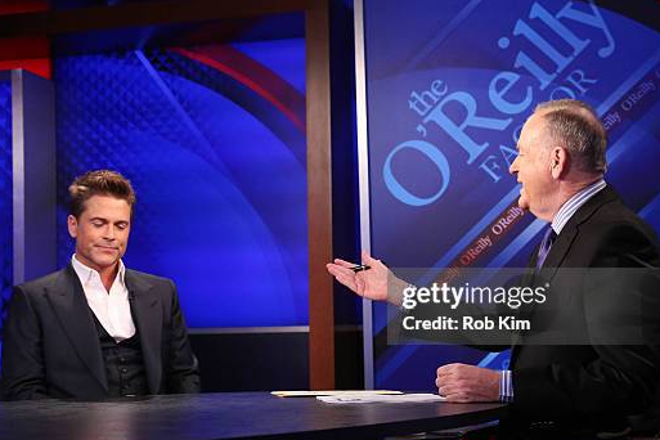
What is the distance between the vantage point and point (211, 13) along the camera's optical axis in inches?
160

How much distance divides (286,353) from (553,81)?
4.58 feet

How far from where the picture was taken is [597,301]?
7.20ft

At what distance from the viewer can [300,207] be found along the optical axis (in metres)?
4.33

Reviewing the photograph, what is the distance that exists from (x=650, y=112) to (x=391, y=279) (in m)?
1.42

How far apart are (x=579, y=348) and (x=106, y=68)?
2821 millimetres

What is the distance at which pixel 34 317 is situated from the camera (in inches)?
125

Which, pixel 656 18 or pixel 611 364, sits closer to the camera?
pixel 611 364

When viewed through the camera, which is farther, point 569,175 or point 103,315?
point 103,315

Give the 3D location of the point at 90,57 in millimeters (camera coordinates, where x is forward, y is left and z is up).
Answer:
(4498, 1010, 687)

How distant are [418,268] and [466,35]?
839 mm

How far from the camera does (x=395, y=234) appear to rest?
381cm

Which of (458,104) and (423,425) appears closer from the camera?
(423,425)

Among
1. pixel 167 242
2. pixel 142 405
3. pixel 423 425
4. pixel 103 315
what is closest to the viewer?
pixel 423 425

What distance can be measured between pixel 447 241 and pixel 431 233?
61mm

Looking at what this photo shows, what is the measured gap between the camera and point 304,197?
433cm

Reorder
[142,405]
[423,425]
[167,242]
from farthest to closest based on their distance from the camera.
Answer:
[167,242] → [142,405] → [423,425]

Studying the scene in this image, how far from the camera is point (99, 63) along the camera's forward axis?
14.7 ft

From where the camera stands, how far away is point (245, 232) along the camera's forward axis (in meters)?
4.36

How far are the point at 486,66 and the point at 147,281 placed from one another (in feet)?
4.57

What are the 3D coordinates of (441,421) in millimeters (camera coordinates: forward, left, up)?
(1984, -207, -373)

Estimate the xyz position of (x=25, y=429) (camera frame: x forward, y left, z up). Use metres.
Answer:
(1.87, 0.54, -0.37)

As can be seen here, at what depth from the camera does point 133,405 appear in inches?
93.9
